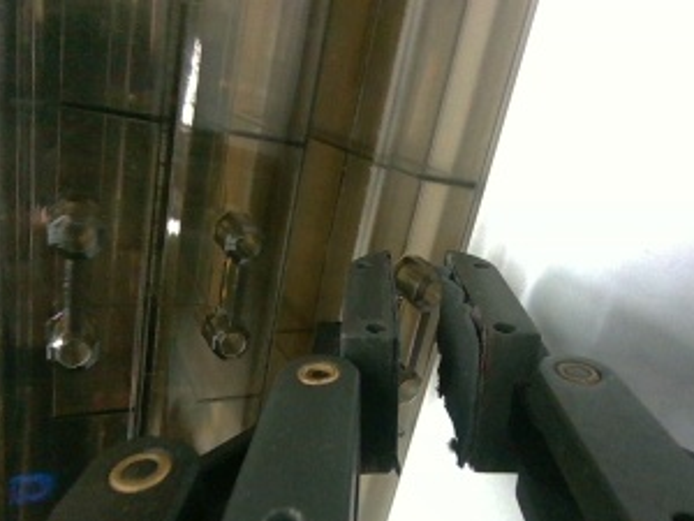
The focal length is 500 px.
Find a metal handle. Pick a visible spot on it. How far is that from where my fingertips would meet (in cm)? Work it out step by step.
Where the fingertips would meet: at (412, 311), depth ≈ 11.4 cm
Metal handle: at (234, 230), depth ≈ 10.0 cm
Forward = object depth − fingertip depth = 10.0 − 11.4 = -1.4 cm
Right of the fingertips ≈ -3.7 cm
Down from the fingertips ≈ -1.7 cm
Straight-line distance = √(forward² + right² + down²) = √((-1.4)² + (-3.7)² + (-1.7)²) = 4.3 cm
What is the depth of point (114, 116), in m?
0.086
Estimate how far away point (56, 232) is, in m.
0.085
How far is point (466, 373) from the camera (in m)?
0.077
